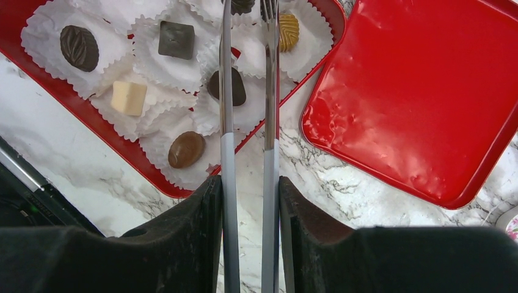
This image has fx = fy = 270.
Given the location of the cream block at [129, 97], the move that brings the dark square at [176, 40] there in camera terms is 4cm to the left, 5cm down and 0cm back.
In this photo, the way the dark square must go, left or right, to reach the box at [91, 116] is left.
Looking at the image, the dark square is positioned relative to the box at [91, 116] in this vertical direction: up.
